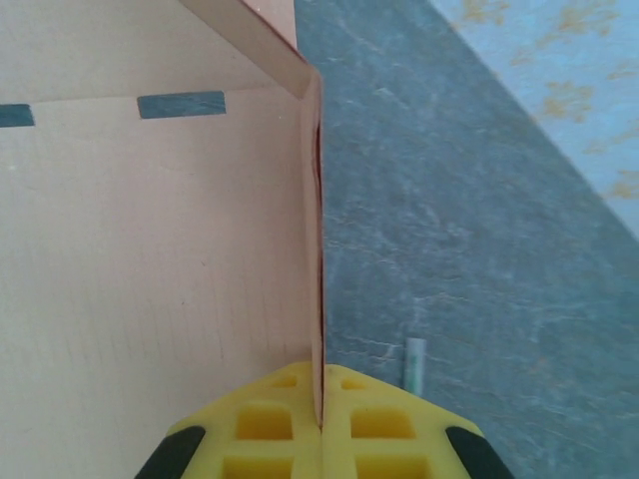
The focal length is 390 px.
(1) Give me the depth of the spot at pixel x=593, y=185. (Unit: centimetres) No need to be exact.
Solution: 49 cm.
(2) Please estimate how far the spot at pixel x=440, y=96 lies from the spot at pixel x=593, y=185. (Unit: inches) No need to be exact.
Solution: 10 in.
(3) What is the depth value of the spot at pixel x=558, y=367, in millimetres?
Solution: 369 mm.
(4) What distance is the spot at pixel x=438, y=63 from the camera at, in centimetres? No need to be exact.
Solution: 39 cm.
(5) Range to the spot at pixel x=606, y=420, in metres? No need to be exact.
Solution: 0.39 m.
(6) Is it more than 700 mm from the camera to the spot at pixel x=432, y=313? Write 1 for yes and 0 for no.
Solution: 0
